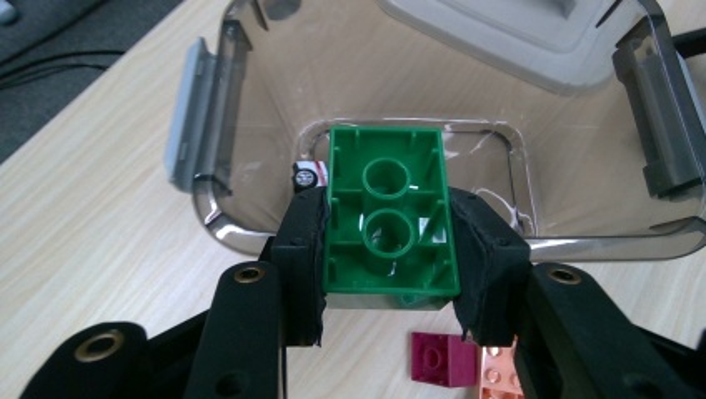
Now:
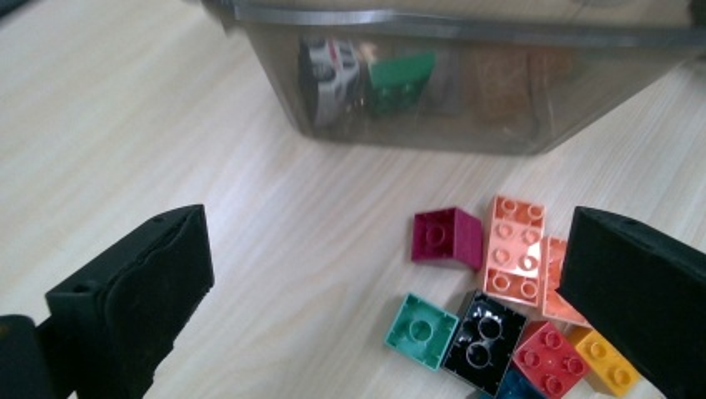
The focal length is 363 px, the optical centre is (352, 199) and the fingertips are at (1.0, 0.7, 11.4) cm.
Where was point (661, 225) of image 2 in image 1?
[642, 320]
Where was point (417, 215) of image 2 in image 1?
[413, 334]
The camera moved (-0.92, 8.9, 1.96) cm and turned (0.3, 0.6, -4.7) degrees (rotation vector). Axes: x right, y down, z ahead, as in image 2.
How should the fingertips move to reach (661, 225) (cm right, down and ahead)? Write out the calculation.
Same point in image 1: (642, 320)
Lens distortion: small
Corrected for the turn = (642, 320) rotated by (-0.3, -0.6, 4.7) degrees = (626, 344)
Parallax in y = 344 - 225 = 119 px
Pixels from centre = 344 - 199 = 145 px
Depth = (focal length * move down - pixels from centre * move ahead) / parallax = (363 * 8.9 - 145 * 1.96) / 119 = (3230.7 - 284.2) / 119 = 2946.5 / 119 = 24.8 cm
Right of the camera: about 21.4 cm
Down from the camera: about 1.8 cm
From the fingertips = (right, down, depth) - fingertips = (21.4, 1.8, 24.8) - (1.0, 0.7, 11.4) = (20.4, 1.1, 13.4) cm
Between the fingers? no
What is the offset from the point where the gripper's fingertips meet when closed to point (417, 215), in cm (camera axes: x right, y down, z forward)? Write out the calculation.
Same point in image 1: (413, 334)
Lens distortion: small
Corrected for the turn = (413, 334) rotated by (-0.3, -0.6, 4.7) degrees = (398, 340)
Parallax in y = 340 - 215 = 125 px
Pixels from centre = 340 - 199 = 141 px
Depth = (focal length * move down - pixels from centre * move ahead) / parallax = (363 * 8.9 - 141 * 1.96) / 125 = (3230.7 - 276.36) / 125 = 2954.34 / 125 = 23.6 cm
Right of the camera = (x - centre x) * depth / focal length = (417 - 352) * 23.6 / 363 = 4.2 cm
Down from the camera = (y - centre y) * depth / focal length = (215 - 199) * 23.6 / 363 = 1.0 cm
From the fingertips = (right, down, depth) - fingertips = (4.2, 1.0, 23.6) - (1.0, 0.7, 11.4) = (3.2, 0.3, 12.2) cm
Between the fingers? no
